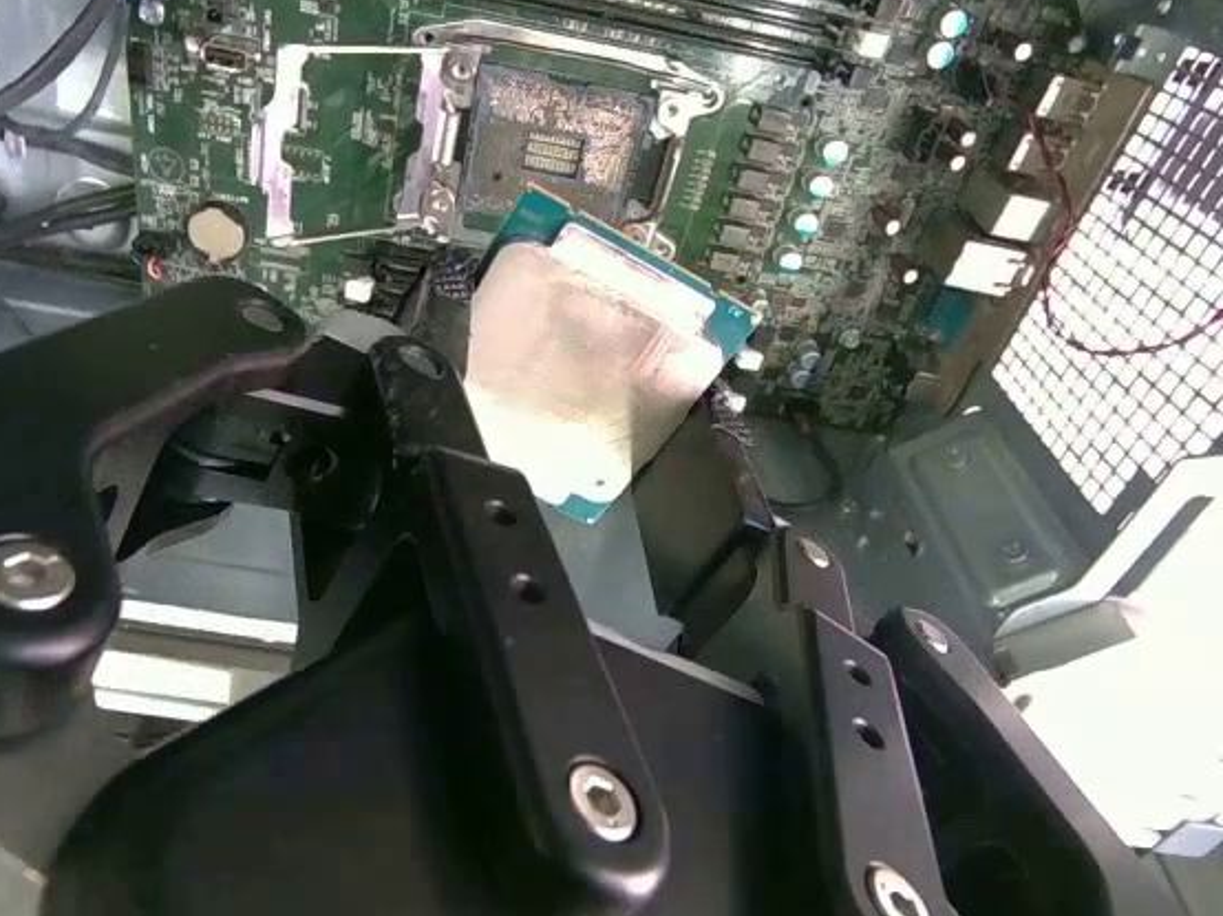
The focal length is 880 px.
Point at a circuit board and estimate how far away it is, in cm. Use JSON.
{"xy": [299, 9], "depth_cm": 27.6}
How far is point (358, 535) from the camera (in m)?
0.099
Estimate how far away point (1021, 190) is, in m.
0.279
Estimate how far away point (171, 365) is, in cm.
8.8
